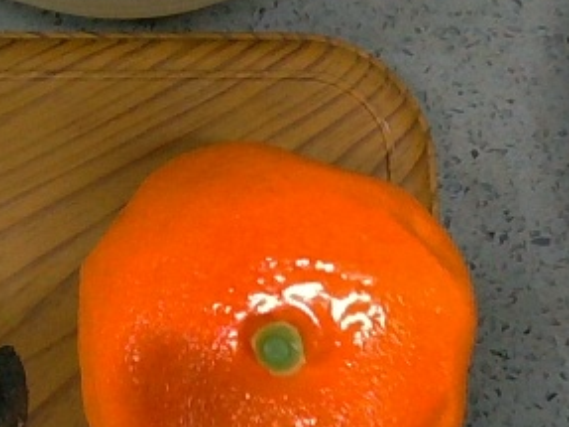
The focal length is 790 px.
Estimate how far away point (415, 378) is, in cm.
12.7
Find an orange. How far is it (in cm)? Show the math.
Location: (280, 304)
Endpoints: (78, 343), (468, 357)
Size in the image = √((468 - 78)² + (357 - 343)²) = 390 px
Real size ≈ 6.5 cm
Depth = focal length · real size / size in the image = 790 · 6.5 / 390 = 13.2 cm
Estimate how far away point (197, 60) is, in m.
0.188
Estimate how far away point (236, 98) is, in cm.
18.8
